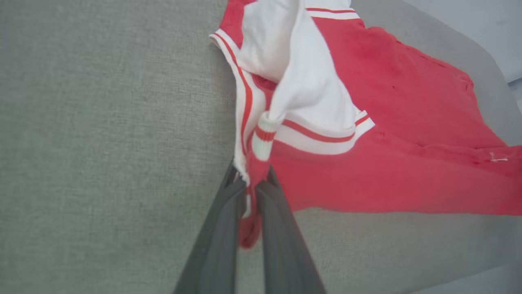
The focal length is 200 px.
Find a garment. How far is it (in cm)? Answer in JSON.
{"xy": [406, 165], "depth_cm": 22.0}
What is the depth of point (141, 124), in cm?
15.4
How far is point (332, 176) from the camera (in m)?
0.190
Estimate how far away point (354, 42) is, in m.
0.250
